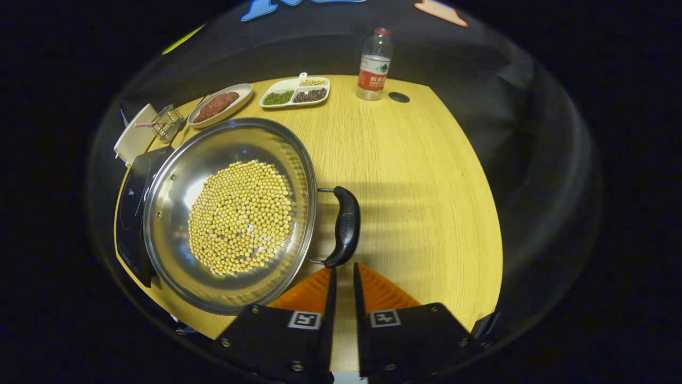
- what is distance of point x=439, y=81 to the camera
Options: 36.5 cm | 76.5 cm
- 36.5 cm
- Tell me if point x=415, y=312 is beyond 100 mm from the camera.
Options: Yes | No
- No
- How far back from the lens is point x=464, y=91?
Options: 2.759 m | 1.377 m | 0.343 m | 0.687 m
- 0.343 m
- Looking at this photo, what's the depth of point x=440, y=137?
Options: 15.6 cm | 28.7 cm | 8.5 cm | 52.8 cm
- 28.7 cm
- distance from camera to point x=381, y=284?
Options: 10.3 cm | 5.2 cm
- 10.3 cm
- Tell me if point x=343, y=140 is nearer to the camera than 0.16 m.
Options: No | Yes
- No
